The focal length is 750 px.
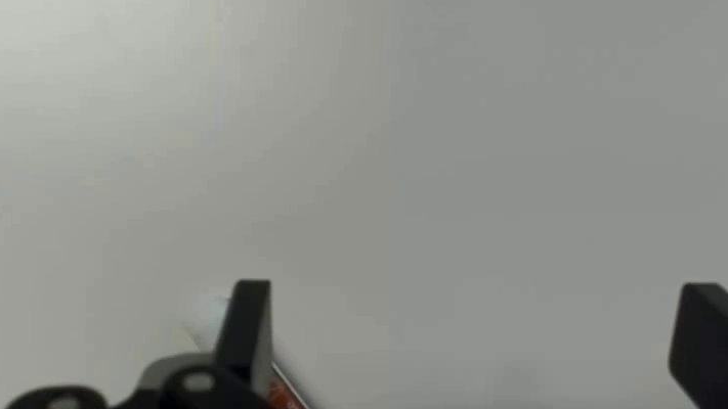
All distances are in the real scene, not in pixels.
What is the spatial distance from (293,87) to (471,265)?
94 mm

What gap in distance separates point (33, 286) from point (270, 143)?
10.4 centimetres

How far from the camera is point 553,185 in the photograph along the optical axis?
282 millimetres

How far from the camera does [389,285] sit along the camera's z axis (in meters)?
0.281

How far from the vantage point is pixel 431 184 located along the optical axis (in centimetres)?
28.0

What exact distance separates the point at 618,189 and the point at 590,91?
0.038 meters

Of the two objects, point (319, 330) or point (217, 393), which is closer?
point (217, 393)

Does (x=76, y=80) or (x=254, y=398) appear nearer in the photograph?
(x=254, y=398)

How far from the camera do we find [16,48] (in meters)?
0.273

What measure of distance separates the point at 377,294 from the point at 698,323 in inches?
5.63

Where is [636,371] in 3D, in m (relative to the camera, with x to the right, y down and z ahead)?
(0.102, 0.063, 0.285)

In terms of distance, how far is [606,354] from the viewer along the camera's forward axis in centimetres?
28.4

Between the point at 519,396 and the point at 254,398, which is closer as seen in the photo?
the point at 254,398

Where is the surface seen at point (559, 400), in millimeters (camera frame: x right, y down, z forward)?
(73, 74, 284)

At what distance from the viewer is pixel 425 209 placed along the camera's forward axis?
280mm

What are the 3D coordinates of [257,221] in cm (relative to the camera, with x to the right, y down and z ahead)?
(-4.0, 0.6, 27.8)

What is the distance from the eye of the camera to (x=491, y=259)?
282mm

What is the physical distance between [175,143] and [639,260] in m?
0.178

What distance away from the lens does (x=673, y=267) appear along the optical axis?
28.5 cm

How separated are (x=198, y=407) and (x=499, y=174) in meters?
0.194

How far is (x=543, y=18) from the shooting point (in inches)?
11.05
